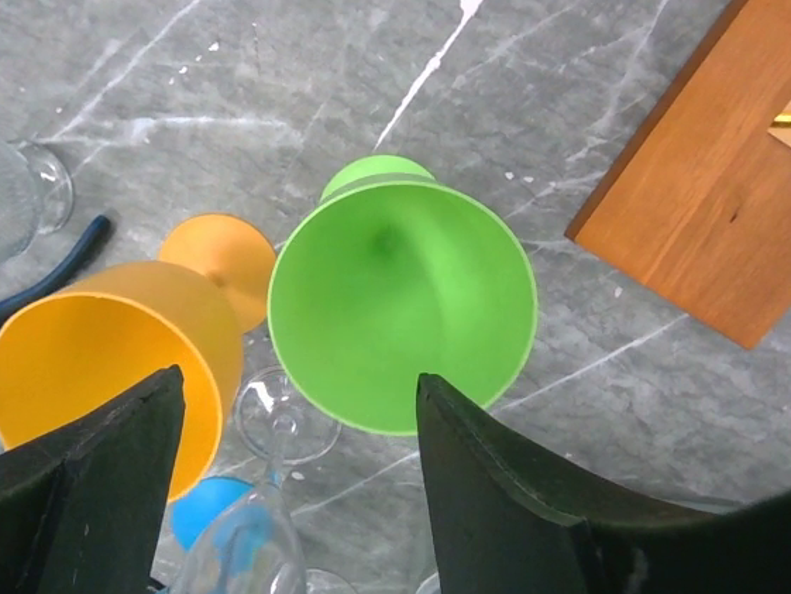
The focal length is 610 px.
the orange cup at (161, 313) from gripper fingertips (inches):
3
